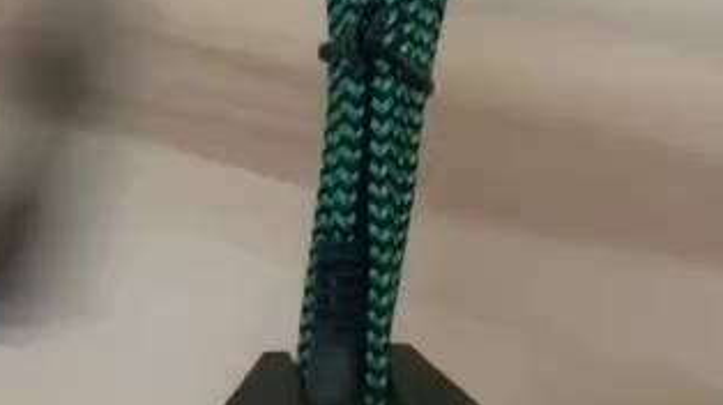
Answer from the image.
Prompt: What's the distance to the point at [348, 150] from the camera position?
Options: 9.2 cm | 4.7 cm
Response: 9.2 cm

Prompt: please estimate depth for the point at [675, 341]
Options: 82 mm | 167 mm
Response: 167 mm

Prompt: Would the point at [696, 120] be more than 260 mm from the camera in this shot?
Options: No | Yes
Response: No

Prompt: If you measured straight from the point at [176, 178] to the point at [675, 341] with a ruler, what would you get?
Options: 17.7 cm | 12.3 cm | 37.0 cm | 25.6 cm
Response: 12.3 cm

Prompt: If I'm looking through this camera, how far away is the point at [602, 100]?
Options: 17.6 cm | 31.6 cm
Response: 17.6 cm

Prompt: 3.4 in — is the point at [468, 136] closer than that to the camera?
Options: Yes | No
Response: No

